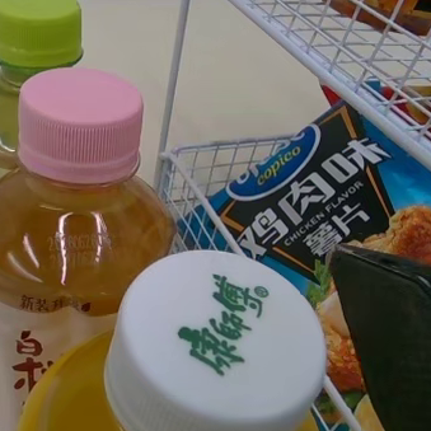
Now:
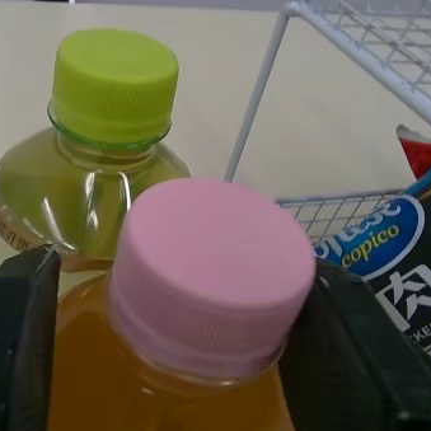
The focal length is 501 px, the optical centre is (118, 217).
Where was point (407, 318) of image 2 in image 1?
[301, 214]
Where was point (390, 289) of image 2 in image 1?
[291, 194]
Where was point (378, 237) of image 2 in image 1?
[284, 157]
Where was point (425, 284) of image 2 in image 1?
[314, 186]
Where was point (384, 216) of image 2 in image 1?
[291, 141]
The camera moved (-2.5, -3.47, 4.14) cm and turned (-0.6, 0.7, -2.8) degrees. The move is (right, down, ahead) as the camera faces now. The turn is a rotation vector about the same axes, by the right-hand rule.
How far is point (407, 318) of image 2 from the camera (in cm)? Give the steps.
In image 1: (301, 214)
Lens distortion: small
Without the rotation = (301, 214) rotated by (0.6, -0.7, 2.8) degrees = (294, 218)
Disparity in x = 294 - 407 = -113 px
Pixels from centre = 294 - 118 = 176 px
Depth = (focal length * move right - pixels from centre * move ahead) / disparity = (501 * (-2.5) - 176 * 4.14) / (-113) = (-1252.5 - 728.64) / (-113) = -1981.14 / (-113) = 17.5 cm
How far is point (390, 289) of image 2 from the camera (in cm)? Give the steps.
In image 1: (291, 194)
Lens distortion: small
Without the rotation = (291, 194) rotated by (0.6, -0.7, 2.8) degrees = (285, 197)
Disparity in x = 285 - 390 = -105 px
Pixels from centre = 285 - 118 = 167 px
Depth = (focal length * move right - pixels from centre * move ahead) / disparity = (501 * (-2.5) - 167 * 4.14) / (-105) = (-1252.5 - 691.38) / (-105) = -1943.88 / (-105) = 18.5 cm
